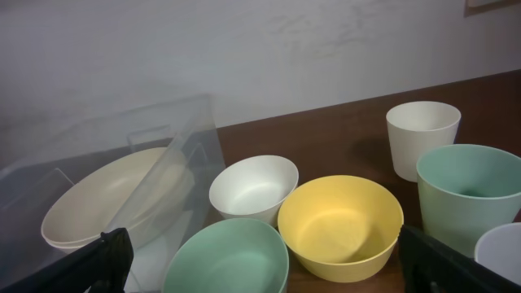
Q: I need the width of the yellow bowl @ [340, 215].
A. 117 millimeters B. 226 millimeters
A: A
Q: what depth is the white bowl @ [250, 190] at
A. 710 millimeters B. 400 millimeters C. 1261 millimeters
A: B
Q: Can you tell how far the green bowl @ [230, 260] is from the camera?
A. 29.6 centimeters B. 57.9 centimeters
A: A
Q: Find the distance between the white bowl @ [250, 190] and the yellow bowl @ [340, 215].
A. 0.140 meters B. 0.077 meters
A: A
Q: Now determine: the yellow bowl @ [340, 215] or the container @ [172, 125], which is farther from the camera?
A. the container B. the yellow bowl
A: A
